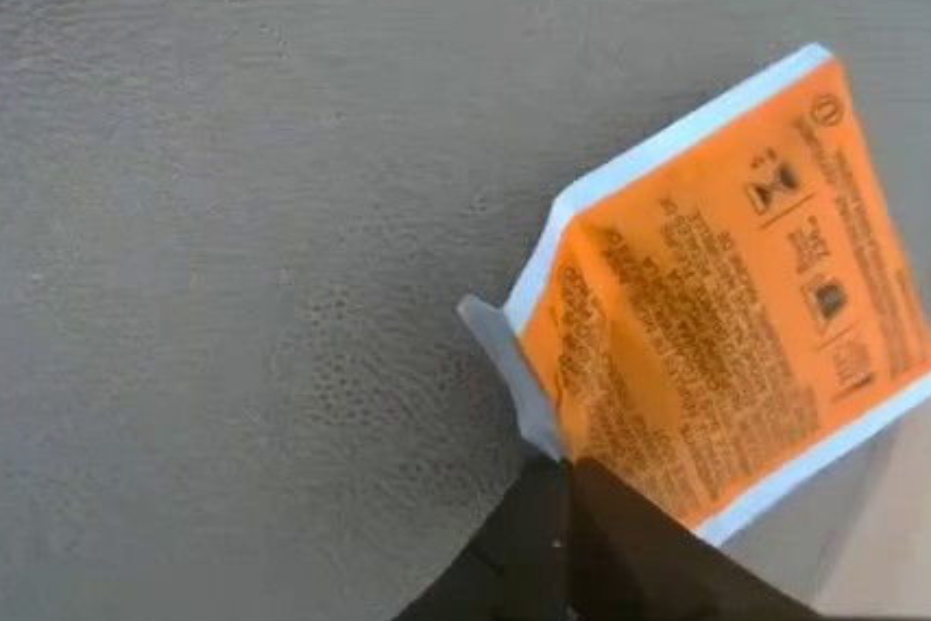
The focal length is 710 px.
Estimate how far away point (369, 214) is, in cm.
10.2
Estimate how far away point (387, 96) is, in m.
0.10
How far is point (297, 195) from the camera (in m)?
0.10
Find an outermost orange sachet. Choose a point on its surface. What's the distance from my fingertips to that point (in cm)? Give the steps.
Where the fingertips would meet: pixel (566, 489), depth ≈ 10.9 cm
Outermost orange sachet: pixel (718, 332), depth ≈ 10.6 cm
Forward = object depth - fingertip depth = 10.6 - 10.9 = -0.3 cm
Right of the fingertips ≈ 2.2 cm
Down from the fingertips ≈ -2.4 cm
Total distance = √(forward² + right² + down²) = √((-0.3)² + 2.2² + (-2.4)²) = 3.3 cm
